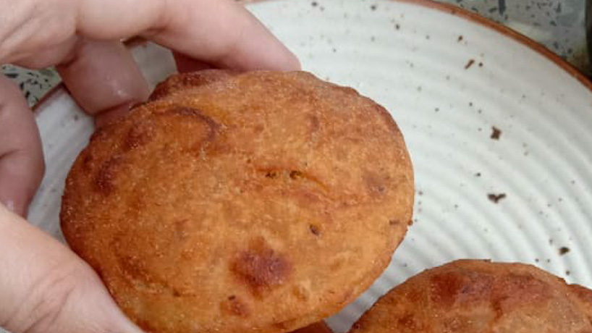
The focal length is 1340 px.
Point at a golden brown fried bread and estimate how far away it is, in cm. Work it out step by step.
Pixel: (241, 203)
Opposite edges: (64, 234), (411, 175)
Apparent span = sqrt((411 - 64)^2 + (234 - 175)^2) = 352 px
True span: about 9.3 cm
Distance = focal length * true span / apparent span = 1340 * 9.3 / 352 = 35.4 cm
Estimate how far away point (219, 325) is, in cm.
35.1
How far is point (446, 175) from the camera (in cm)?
44.0
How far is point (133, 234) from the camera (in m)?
0.350
